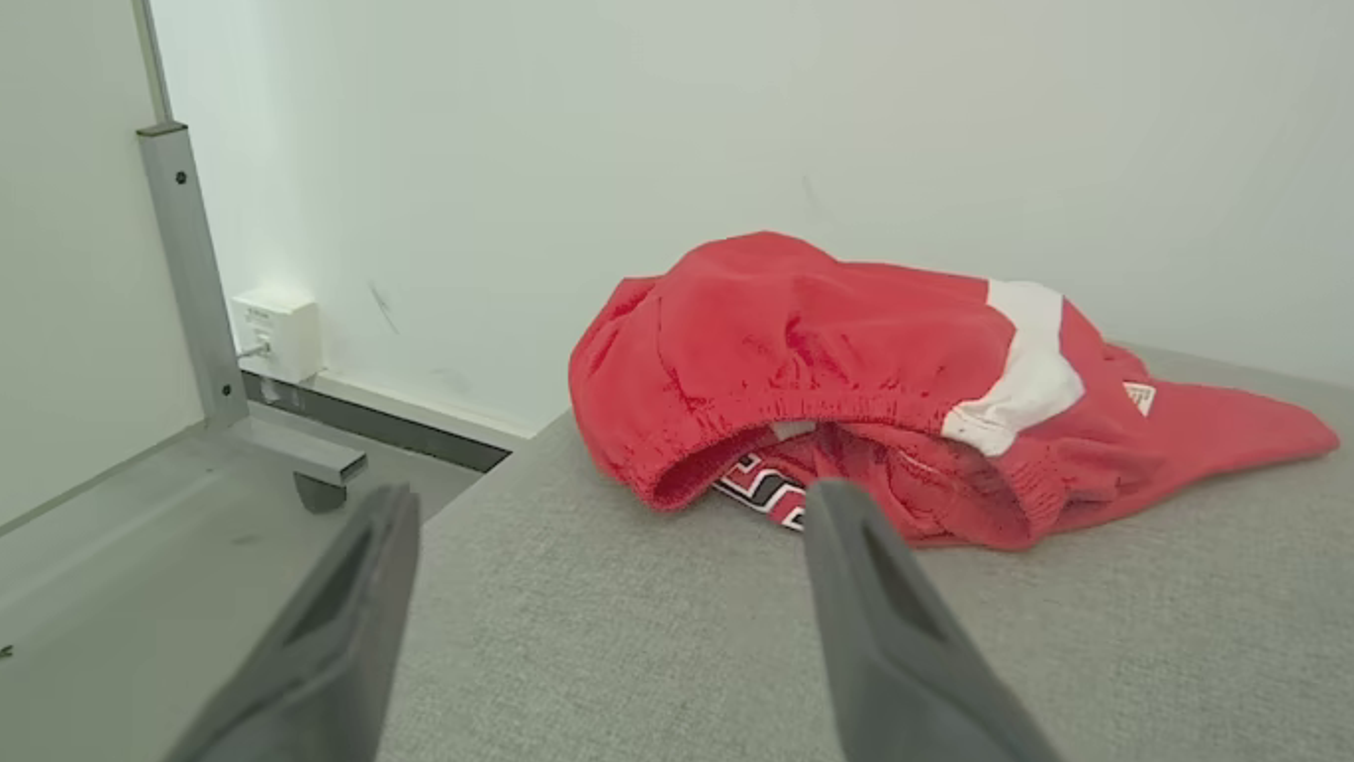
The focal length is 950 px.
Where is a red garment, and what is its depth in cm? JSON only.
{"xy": [911, 382], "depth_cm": 34.9}
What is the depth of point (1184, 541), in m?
0.341
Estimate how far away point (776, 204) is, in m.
0.749
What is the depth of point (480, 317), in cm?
93.7
